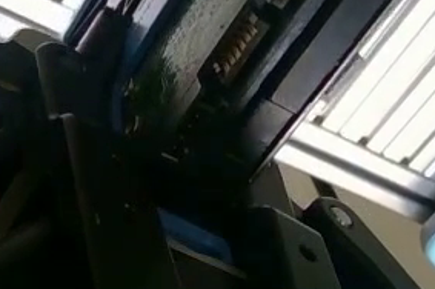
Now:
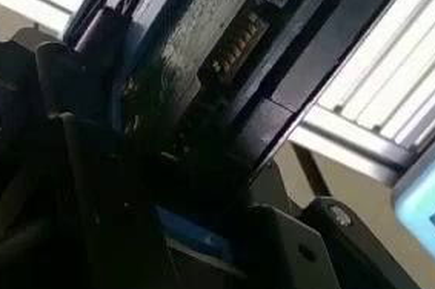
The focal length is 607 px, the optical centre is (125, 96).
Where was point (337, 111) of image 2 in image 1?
[362, 144]
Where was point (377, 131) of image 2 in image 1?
[406, 164]
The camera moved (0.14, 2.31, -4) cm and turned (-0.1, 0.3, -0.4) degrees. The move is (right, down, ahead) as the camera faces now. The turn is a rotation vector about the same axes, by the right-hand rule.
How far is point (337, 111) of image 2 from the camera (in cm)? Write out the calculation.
In image 1: (362, 144)
Lens distortion: small
Without the rotation = (362, 144) rotated by (0.1, -0.3, 0.4) degrees = (358, 144)
Shift in y = 144 - 111 = 33 px
Pixels from centre = 144 - 96 = 48 px
Depth = (focal length * move down - pixels from centre * move ahead) / shift = (607 * 2.31 - 48 * (-4)) / 33 = (1402.17 - (-192)) / 33 = 1594.17 / 33 = 48.3 cm
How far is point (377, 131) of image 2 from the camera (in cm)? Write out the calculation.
In image 1: (406, 164)
Lens distortion: small
Without the rotation = (406, 164) rotated by (0.1, -0.3, 0.4) degrees = (402, 165)
Shift in y = 165 - 131 = 34 px
Pixels from centre = 165 - 96 = 69 px
Depth = (focal length * move down - pixels from centre * move ahead) / shift = (607 * 2.31 - 69 * (-4)) / 34 = (1402.17 - (-276)) / 34 = 1678.17 / 34 = 49.4 cm
